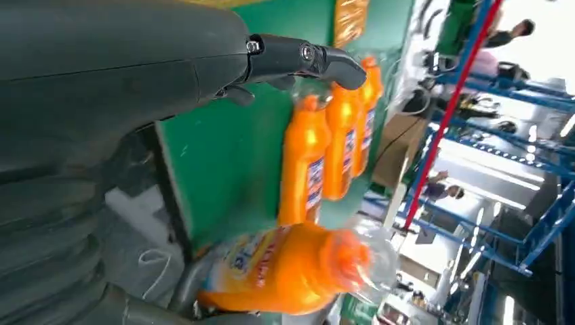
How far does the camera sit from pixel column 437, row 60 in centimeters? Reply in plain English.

87.5 centimeters.

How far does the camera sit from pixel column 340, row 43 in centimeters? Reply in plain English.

48.1 centimeters.

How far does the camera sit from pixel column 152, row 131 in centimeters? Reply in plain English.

28.4 centimeters.

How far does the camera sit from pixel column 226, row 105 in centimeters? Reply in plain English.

34.3 centimeters.

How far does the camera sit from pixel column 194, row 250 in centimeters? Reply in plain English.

40.0 centimeters.

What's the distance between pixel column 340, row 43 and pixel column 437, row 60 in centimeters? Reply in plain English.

Roughly 54.5 centimeters in a straight line.

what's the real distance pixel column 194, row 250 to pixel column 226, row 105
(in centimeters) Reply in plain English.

Around 20.5 centimeters, point to point.

